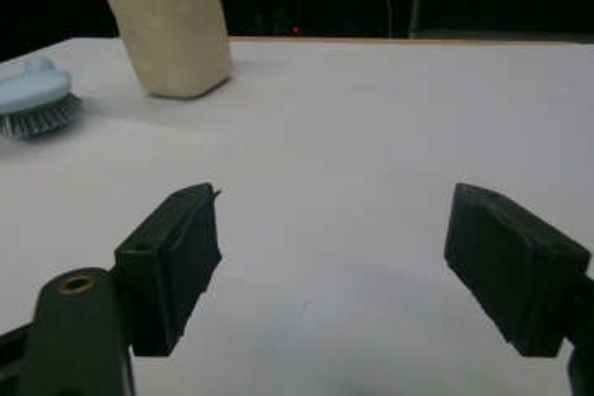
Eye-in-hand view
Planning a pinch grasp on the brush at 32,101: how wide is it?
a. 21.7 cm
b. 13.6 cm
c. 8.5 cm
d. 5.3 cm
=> d
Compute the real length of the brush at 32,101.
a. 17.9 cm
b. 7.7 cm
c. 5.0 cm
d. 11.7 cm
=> b
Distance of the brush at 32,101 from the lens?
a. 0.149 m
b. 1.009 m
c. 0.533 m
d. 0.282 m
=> d
